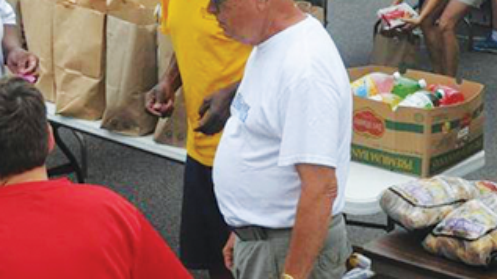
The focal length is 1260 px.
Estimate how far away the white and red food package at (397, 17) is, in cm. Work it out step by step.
Endpoints: (379, 20), (417, 11)
Real size ≈ 25.8 cm
Size in pixels = √((417 - 379)² + (20 - 11)²) = 39 px
Depth = focal length · real size / size in pixels = 1260 · 25.8 / 39 = 833.5 cm
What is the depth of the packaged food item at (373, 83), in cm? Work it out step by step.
Endpoints: (351, 89), (394, 80)
Real size ≈ 19.4 cm
Size in pixels = √((394 - 351)² + (89 - 80)²) = 44 px
Depth = focal length · real size / size in pixels = 1260 · 19.4 / 44 = 555.5 cm
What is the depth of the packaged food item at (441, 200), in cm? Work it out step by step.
Endpoints: (383, 212), (491, 190)
Real size ≈ 35.9 cm
Size in pixels = √((491 - 383)² + (212 - 190)²) = 110 px
Depth = focal length · real size / size in pixels = 1260 · 35.9 / 110 = 411.2 cm
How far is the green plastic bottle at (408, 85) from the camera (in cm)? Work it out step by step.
Endpoints: (395, 78), (423, 89)
Real size ≈ 13.4 cm
Size in pixels = √((423 - 395)² + (89 - 78)²) = 30 px
Depth = focal length · real size / size in pixels = 1260 · 13.4 / 30 = 562.8 cm
